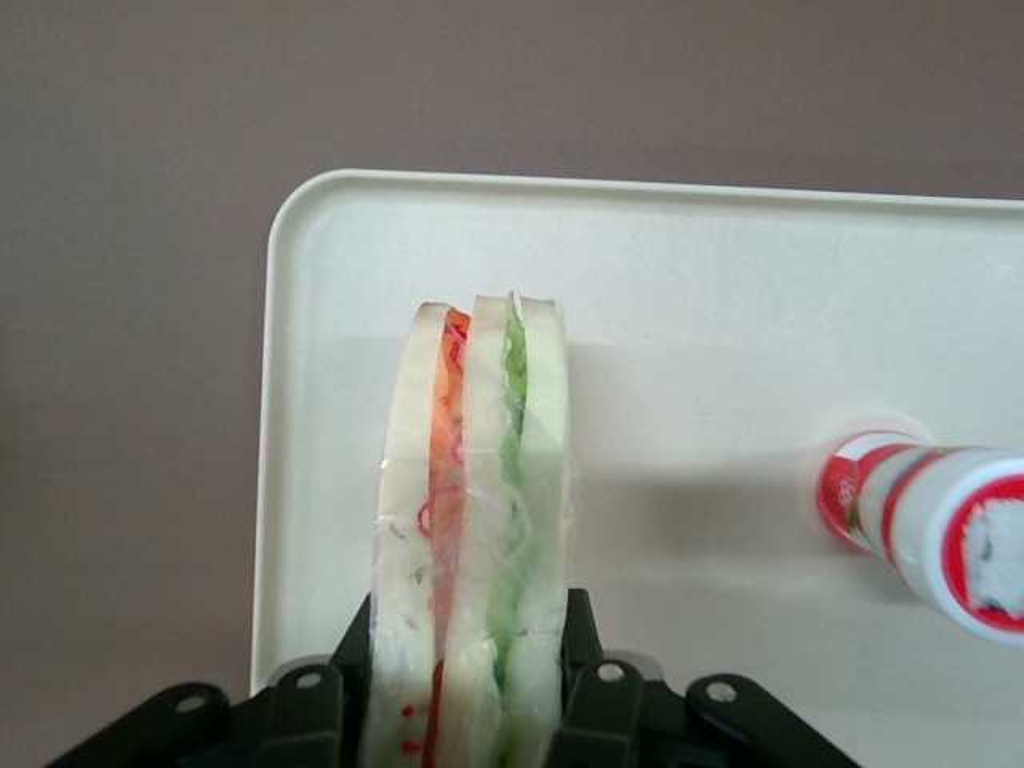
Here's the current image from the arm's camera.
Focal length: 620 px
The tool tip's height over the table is 0.10 m.
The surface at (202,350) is 0.00 m above the table.
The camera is 0.26 m above the table.
